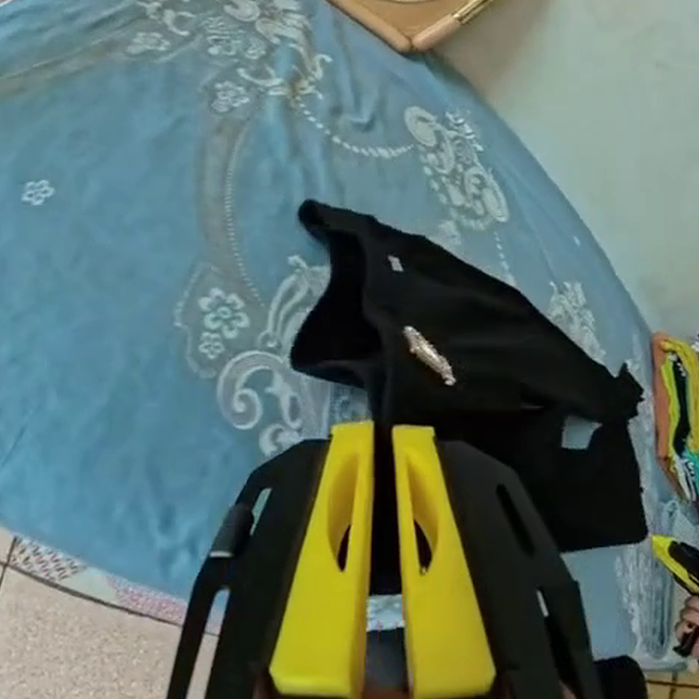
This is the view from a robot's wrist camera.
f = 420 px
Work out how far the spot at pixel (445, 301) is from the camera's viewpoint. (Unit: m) The spot at pixel (445, 301) lies at roughly 0.457m from the camera.
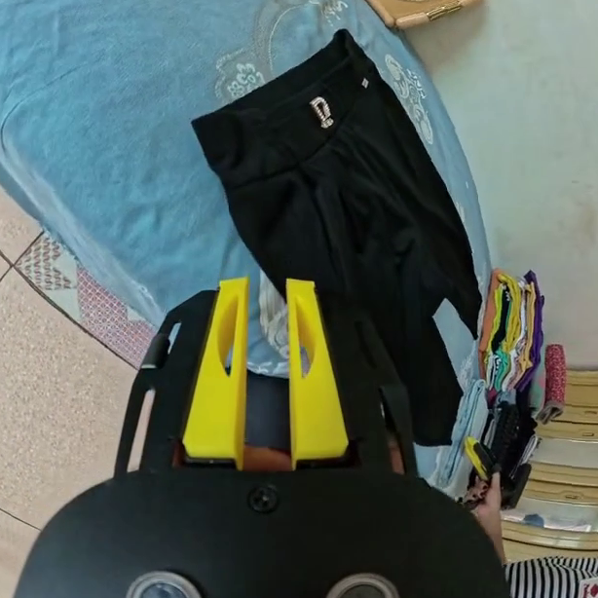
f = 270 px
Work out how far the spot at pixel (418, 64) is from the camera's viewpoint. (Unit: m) The spot at pixel (418, 64) lies at roughly 0.582m from the camera.
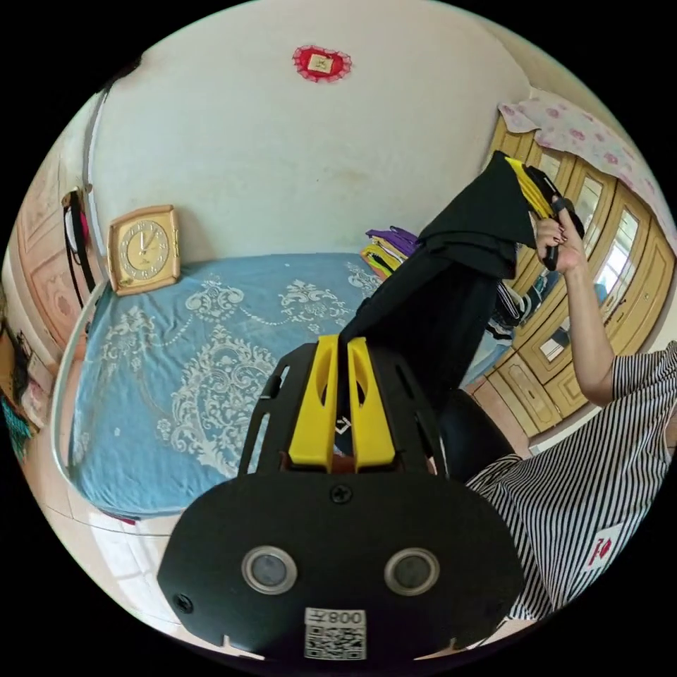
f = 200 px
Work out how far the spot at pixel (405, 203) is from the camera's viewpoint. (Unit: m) The spot at pixel (405, 203) lies at roughly 1.031m from the camera.
